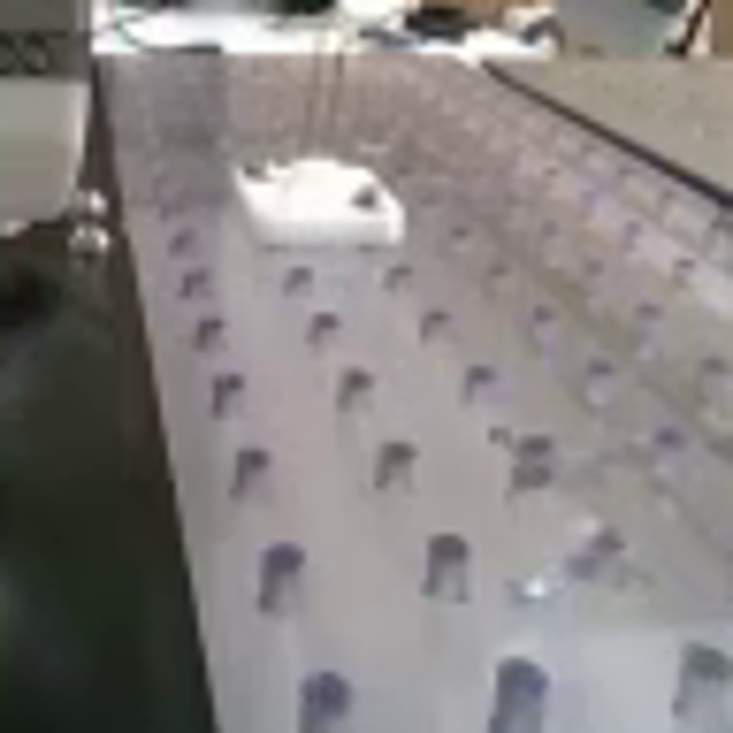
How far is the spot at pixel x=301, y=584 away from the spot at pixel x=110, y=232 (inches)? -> 4.4 in
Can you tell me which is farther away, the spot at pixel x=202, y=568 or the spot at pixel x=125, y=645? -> the spot at pixel x=202, y=568
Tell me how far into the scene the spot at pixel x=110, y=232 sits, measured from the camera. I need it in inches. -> 9.4 in
